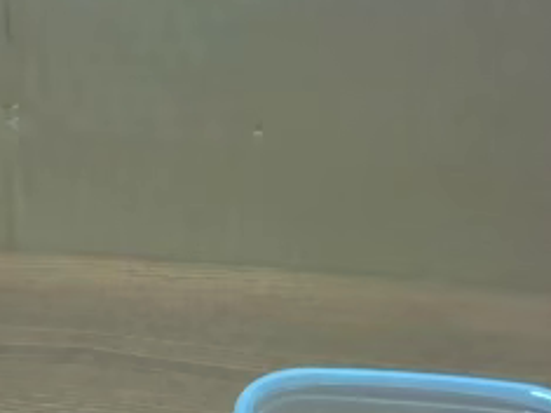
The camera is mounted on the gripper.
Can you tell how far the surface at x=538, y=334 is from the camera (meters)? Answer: Maybe 0.570 m.
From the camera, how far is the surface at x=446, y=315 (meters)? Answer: About 0.582 m.
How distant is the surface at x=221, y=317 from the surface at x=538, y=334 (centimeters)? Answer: About 21.5 cm, straight-line.
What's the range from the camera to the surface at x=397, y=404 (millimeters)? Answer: It's roughly 349 mm from the lens.
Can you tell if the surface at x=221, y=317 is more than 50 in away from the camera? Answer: no
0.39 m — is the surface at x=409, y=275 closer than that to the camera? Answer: no
